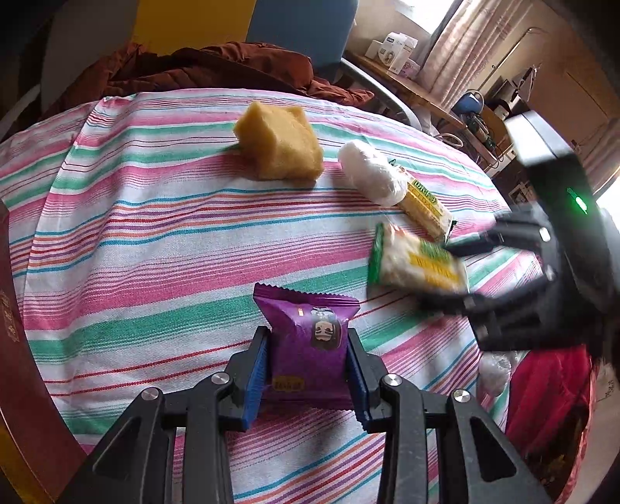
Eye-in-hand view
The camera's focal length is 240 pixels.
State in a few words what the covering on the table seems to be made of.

Striped woven fabric

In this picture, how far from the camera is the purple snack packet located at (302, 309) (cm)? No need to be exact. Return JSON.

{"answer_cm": 11}

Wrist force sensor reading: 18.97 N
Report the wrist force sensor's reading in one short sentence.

The wrist force sensor reads 18.97 N.

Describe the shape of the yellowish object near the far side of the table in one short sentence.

It is a chunky, irregular block with uneven edges.

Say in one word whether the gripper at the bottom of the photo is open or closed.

Open

